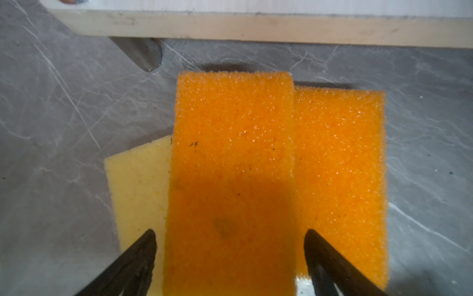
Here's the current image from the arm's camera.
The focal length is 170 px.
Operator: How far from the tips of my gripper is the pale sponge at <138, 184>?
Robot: Something like 69 mm.
